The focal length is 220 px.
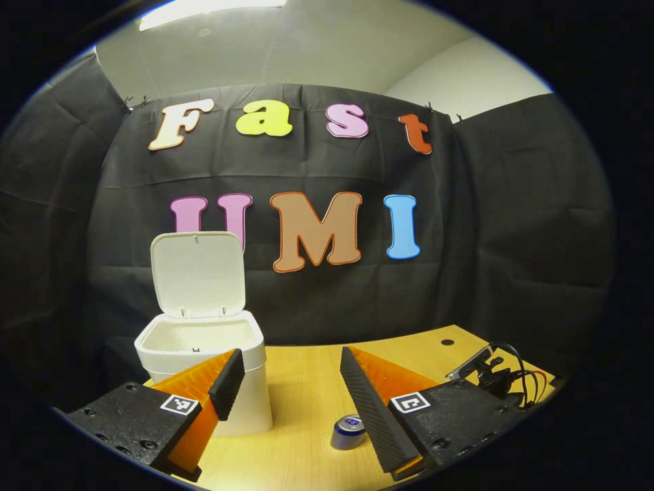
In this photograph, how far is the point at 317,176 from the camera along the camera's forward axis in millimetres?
743

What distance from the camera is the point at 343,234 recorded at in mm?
764

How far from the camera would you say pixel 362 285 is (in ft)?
2.612

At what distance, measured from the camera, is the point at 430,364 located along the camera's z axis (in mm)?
518

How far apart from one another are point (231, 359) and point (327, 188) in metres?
0.711

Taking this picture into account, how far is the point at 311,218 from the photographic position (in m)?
0.719

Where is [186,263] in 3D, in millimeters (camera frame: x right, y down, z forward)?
(-263, 39, 342)

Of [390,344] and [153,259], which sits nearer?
[153,259]

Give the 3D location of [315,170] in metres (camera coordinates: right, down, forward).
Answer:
(-0.034, -0.311, 0.741)

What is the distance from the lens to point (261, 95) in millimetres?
695

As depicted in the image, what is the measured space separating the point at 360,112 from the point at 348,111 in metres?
0.052

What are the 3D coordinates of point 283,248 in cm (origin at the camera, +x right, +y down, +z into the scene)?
(-14.6, 1.2, 70.7)

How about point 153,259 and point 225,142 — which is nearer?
point 153,259

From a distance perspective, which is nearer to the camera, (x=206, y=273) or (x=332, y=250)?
(x=206, y=273)

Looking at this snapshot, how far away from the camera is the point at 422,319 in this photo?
828 mm

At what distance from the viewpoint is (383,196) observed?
0.790 metres

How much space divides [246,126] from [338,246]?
642 millimetres

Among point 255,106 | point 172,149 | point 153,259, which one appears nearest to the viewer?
point 153,259

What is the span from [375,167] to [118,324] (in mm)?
1289

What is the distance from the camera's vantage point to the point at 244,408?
231mm

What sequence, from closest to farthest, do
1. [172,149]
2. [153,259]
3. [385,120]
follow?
[153,259] → [172,149] → [385,120]

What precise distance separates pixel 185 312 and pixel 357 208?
658 millimetres

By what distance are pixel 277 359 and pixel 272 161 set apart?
77.9 centimetres
